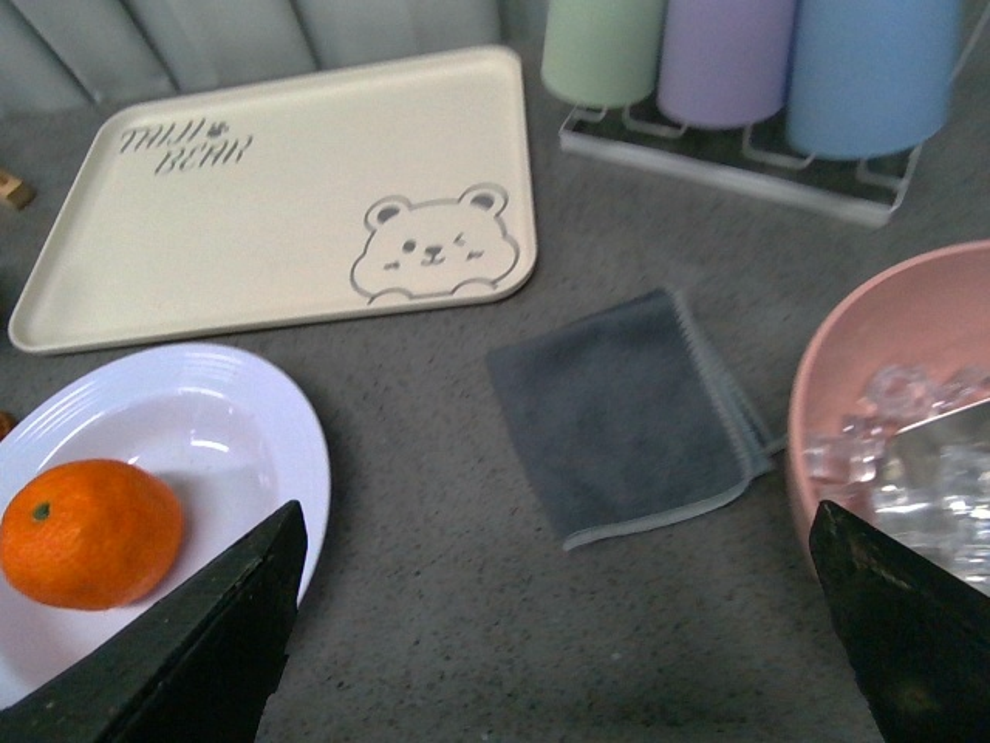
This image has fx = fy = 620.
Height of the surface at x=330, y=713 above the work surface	0 inches
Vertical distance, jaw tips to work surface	8 inches
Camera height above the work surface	12 inches
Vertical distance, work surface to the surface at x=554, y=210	0 inches
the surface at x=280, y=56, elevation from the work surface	1 inch
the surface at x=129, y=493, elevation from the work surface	2 inches
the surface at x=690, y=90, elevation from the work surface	3 inches
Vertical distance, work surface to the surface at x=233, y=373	1 inch
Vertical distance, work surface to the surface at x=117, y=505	2 inches
